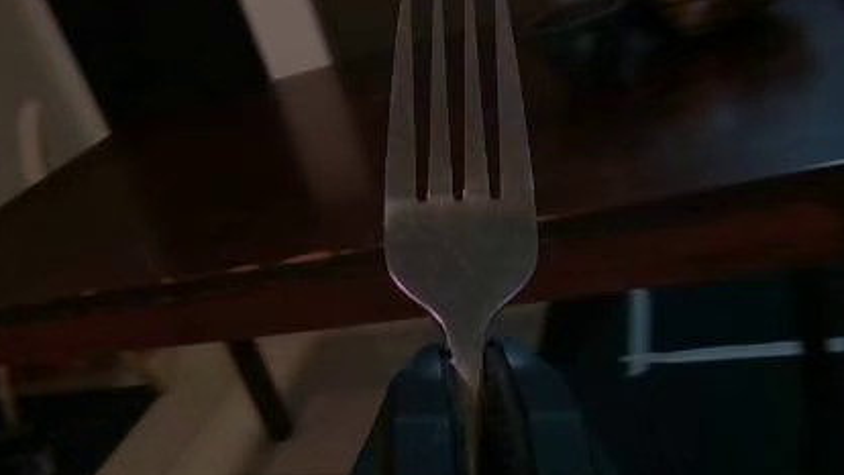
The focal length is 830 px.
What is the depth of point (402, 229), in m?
0.121
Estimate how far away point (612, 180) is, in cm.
54.9
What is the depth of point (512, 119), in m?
0.139
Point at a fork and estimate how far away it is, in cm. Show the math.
Pixel: (457, 221)
Edge pixels: (385, 195), (534, 186)
Size in pixels = √((534 - 385)² + (195 - 186)²) = 149 px
Real size ≈ 2.2 cm
Distance = focal length × real size / size in pixels = 830 × 2.2 / 149 = 12.3 cm
